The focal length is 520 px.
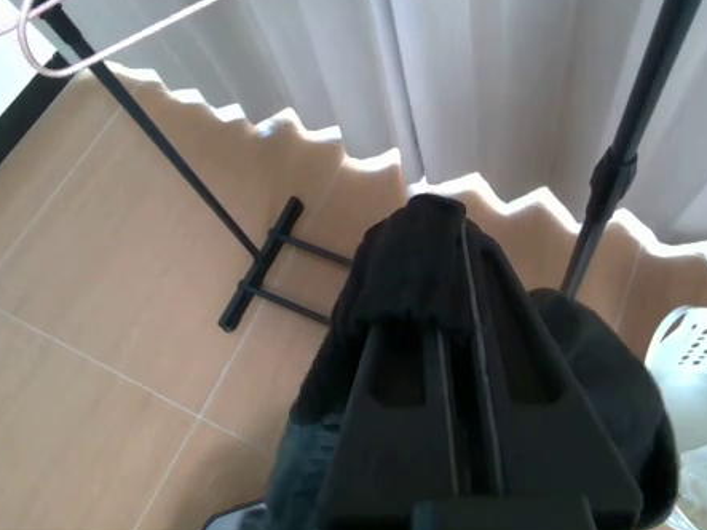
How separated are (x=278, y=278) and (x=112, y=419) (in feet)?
1.752

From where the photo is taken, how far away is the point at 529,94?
0.979 meters

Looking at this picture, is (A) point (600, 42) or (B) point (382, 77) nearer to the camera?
(A) point (600, 42)

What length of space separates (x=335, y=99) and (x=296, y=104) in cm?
21.8

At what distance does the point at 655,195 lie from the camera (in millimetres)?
1087

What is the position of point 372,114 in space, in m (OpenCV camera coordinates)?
(0.051, -0.375, 1.291)

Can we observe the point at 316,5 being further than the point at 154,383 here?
No

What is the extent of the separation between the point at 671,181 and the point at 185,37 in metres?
1.227

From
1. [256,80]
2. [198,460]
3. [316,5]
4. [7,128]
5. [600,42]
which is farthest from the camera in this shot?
[7,128]

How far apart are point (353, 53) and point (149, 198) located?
0.839 m

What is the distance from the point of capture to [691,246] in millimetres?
1182

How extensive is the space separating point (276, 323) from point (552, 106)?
0.839 meters

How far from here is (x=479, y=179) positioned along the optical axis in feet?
4.478

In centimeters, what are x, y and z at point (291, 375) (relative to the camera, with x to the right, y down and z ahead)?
(-14.9, 27.2, 130.0)

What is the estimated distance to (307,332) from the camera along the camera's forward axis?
133.8 cm

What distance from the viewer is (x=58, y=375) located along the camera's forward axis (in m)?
1.438

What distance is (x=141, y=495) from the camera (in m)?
1.262

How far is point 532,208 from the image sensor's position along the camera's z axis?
1330 mm

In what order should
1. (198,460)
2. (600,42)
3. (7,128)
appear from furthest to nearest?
(7,128)
(198,460)
(600,42)

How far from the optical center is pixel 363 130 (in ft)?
4.442

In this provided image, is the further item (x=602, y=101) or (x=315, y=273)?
(x=315, y=273)

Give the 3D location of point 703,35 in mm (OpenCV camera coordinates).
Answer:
(513, -337, 708)

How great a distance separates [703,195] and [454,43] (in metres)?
0.590
